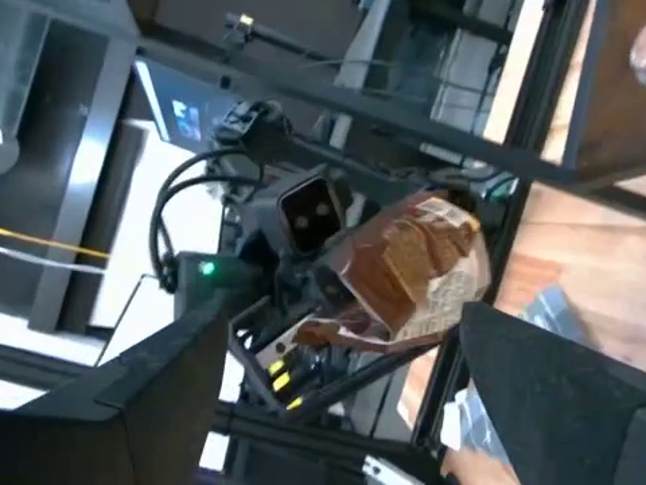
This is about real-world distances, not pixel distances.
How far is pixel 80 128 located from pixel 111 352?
159.5 centimetres

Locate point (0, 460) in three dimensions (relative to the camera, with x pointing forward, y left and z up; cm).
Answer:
(3.6, 2.8, -1.9)

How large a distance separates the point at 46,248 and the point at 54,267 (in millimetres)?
143

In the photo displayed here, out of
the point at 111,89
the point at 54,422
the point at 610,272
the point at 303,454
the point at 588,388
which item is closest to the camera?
the point at 54,422

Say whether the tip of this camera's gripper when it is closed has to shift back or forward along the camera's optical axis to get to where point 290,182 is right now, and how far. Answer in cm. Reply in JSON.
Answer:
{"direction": "forward", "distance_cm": 19.0}

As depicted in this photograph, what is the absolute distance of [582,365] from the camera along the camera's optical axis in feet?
0.236

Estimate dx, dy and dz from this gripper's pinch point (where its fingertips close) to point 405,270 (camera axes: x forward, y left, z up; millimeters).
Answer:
(28, -20, 10)

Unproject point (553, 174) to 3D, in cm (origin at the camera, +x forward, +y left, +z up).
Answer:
(35.0, -18.2, 5.4)

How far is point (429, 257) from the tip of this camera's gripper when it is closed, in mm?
45

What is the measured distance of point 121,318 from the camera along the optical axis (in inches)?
106.07

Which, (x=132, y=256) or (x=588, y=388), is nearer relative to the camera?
(x=588, y=388)

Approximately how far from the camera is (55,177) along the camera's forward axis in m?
2.979

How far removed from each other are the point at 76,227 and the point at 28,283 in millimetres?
531

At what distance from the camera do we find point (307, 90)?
32.2 centimetres

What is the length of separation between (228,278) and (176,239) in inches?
122.14

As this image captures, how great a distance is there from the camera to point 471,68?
2.925 meters

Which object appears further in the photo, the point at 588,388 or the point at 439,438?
the point at 439,438

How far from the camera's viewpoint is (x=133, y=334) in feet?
8.758

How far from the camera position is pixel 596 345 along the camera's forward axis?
422mm

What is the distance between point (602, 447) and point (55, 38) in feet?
12.330

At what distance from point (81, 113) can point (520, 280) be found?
327.3 centimetres

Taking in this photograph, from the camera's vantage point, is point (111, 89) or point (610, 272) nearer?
point (610, 272)

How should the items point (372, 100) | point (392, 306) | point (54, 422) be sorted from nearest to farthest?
point (54, 422) < point (392, 306) < point (372, 100)

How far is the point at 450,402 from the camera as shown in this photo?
1.993 feet

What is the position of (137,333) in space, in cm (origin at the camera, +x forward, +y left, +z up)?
(268.5, 116.7, -57.2)

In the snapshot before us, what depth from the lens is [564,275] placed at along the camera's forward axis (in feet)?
1.605

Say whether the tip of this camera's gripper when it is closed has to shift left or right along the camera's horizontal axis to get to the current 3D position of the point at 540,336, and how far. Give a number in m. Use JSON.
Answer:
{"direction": "right", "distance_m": 0.035}
